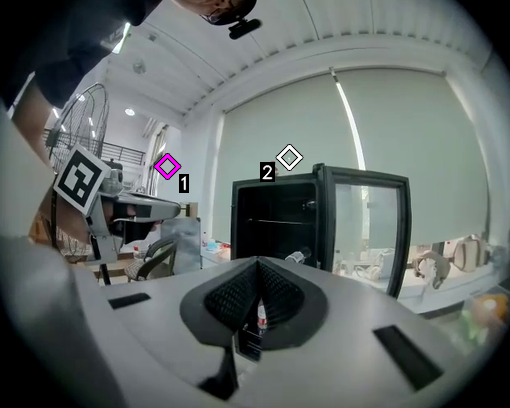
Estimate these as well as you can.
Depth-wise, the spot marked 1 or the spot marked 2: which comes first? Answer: The spot marked 2.
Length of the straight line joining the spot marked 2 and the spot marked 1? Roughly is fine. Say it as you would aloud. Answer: Ten feet.
